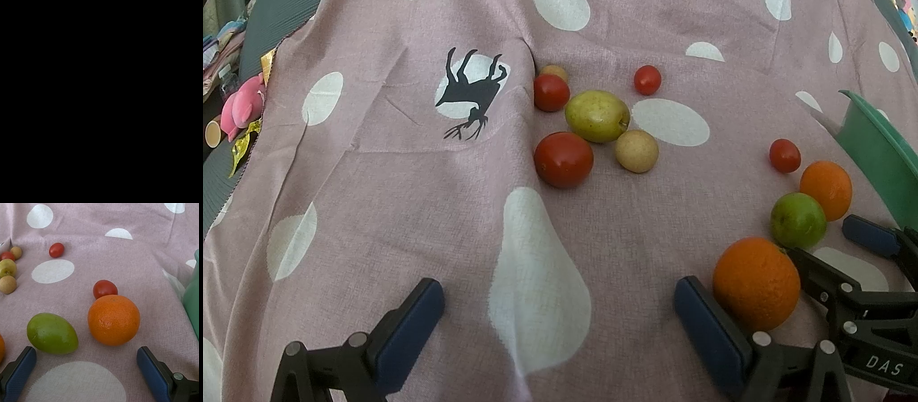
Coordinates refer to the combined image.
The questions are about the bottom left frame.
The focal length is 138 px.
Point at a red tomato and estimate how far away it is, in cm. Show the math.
Position in the image: (105, 289)
Edges: (92, 291), (115, 286)
Apparent span = sqrt((115 - 92)**2 + (291 - 286)**2) = 24 px
Real span ~ 2.6 cm
Depth = focal length * real span / apparent span = 138 * 2.6 / 24 = 15.0 cm
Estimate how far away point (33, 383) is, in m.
0.094
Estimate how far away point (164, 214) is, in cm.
22.2
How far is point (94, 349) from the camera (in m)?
0.121
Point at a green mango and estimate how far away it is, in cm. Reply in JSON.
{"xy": [52, 333], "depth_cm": 10.0}
